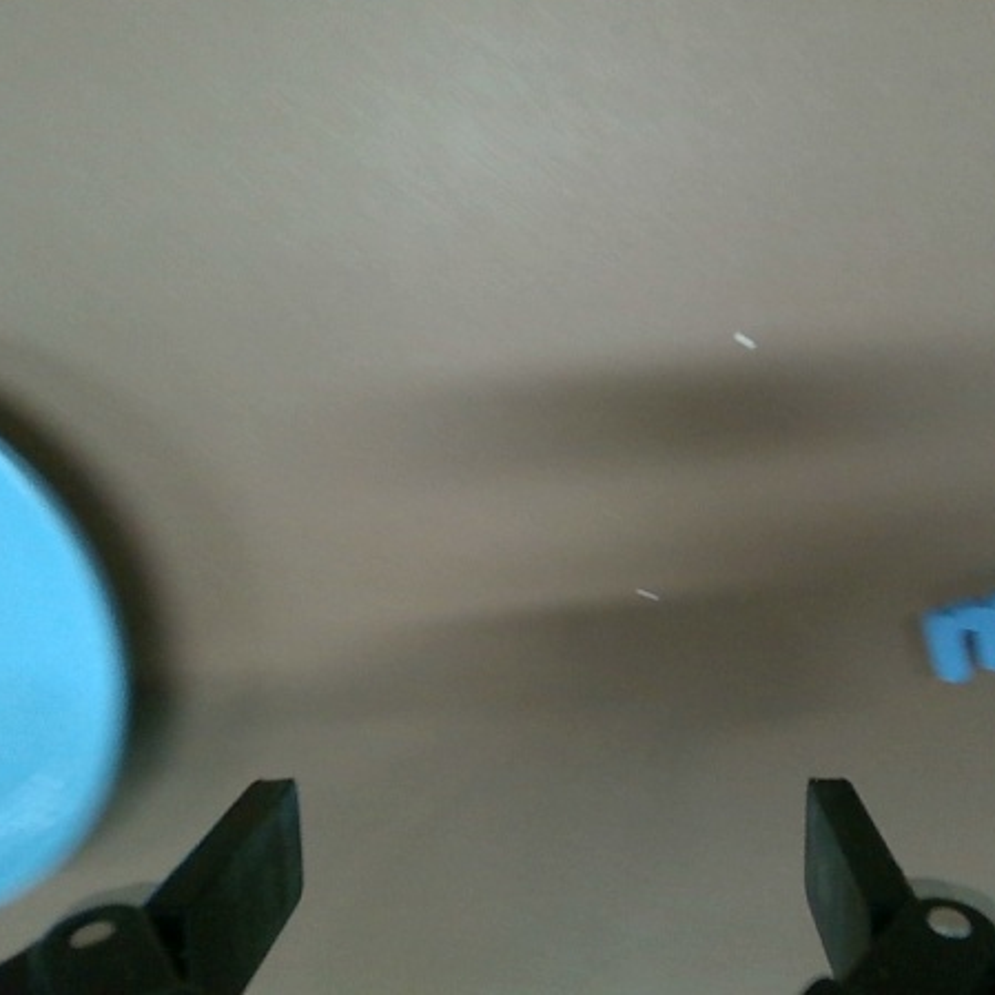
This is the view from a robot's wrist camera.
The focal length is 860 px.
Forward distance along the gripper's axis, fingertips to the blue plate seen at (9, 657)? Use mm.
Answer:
Roughly 111 millimetres.
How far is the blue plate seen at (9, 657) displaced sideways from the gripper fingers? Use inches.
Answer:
7.3 inches left.
